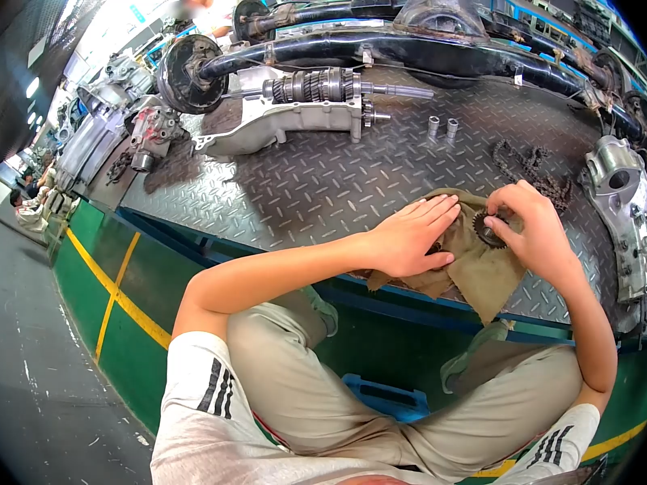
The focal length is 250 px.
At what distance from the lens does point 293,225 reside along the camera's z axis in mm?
415

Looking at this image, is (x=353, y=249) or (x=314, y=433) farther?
(x=314, y=433)

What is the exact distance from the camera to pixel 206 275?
0.333 meters

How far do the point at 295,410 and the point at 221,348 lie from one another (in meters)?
0.178

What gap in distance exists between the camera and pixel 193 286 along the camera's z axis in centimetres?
32.9

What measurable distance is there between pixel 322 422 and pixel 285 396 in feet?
0.342

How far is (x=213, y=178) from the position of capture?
0.523 m

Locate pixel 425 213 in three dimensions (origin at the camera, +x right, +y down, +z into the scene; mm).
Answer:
(154, -43, 352)

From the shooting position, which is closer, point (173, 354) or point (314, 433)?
point (173, 354)

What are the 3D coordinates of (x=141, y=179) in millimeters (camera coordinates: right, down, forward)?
(-568, -198, 606)

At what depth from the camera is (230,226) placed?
44.6 centimetres

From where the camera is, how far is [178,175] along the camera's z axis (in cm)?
55.8

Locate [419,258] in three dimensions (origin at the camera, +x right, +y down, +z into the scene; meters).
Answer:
(0.128, 0.022, 0.314)

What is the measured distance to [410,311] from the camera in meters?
0.734

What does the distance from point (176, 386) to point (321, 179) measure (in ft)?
1.313

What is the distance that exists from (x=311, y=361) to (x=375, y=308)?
16.72 inches

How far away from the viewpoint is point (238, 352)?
0.315m

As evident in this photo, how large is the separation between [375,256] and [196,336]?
0.248 m

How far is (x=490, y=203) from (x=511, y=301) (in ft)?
0.507

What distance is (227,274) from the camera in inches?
12.36
